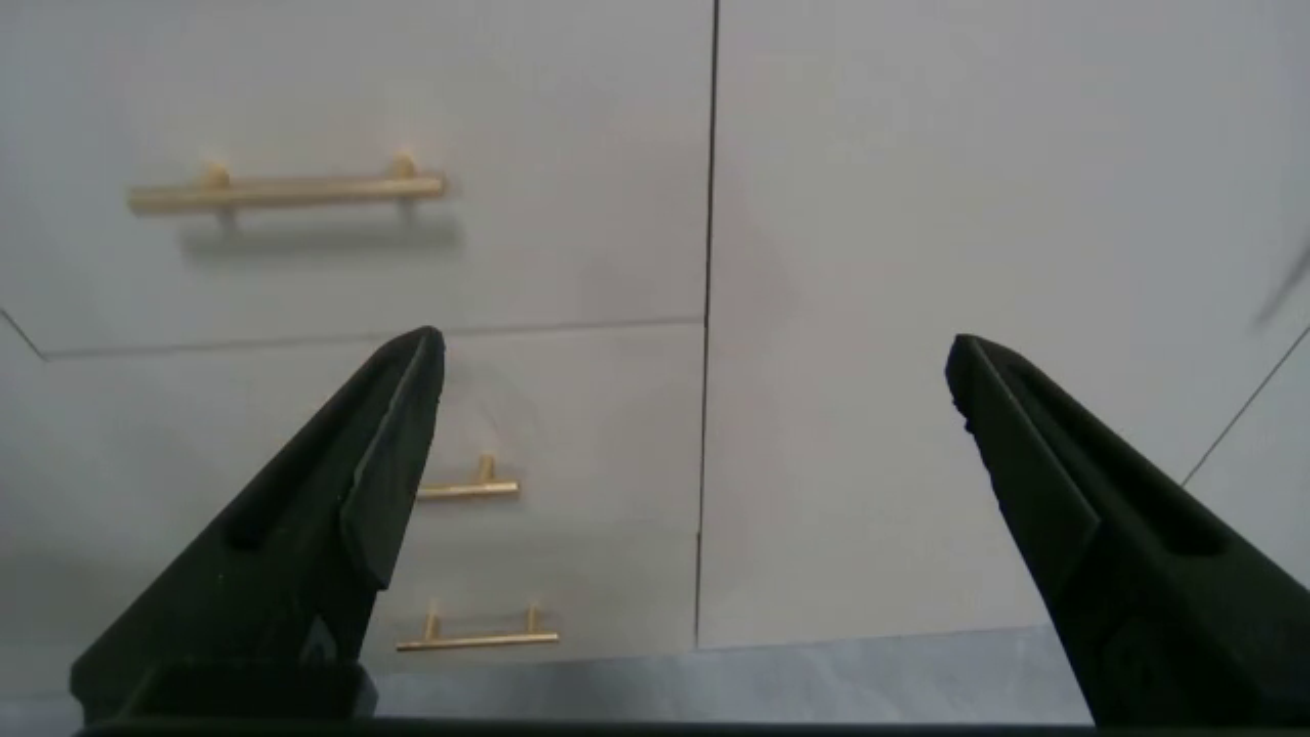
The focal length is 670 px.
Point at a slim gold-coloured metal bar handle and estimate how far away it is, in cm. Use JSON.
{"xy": [215, 195], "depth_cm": 30.2}
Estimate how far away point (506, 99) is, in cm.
30.5
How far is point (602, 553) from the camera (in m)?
0.574
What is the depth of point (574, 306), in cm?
39.2
